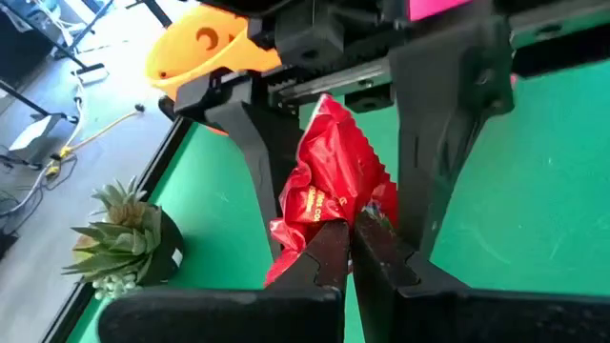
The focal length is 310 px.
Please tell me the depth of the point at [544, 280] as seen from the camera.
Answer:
The point at [544, 280] sits about 22.8 cm away.
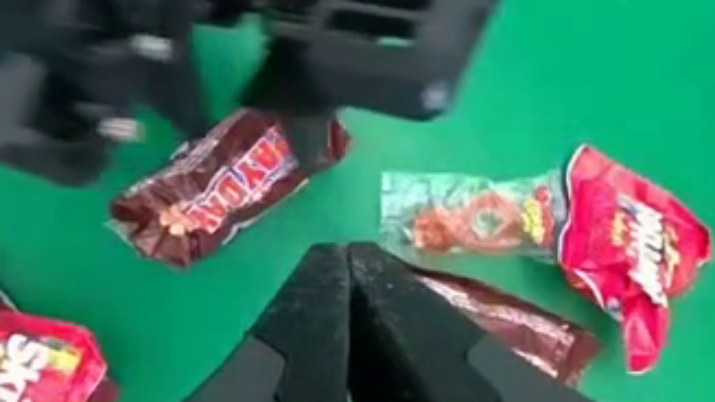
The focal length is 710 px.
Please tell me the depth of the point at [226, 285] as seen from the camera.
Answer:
The point at [226, 285] sits about 28.2 cm away.
